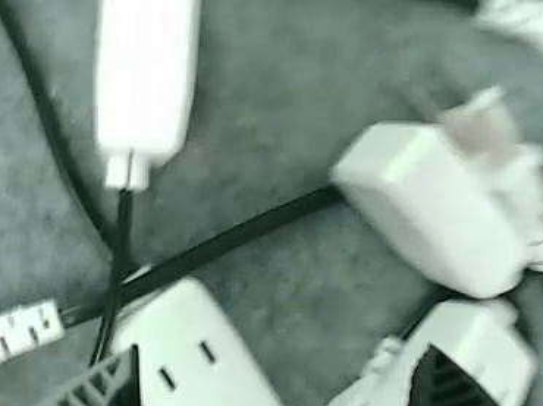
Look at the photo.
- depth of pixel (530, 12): 16.5 cm.
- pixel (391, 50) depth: 16.4 cm.
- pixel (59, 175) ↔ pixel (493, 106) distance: 10.3 cm.
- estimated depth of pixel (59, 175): 15.3 cm.
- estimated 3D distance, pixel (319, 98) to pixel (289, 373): 7.1 cm.
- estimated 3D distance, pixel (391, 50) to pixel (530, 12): 3.2 cm.
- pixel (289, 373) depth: 17.6 cm.
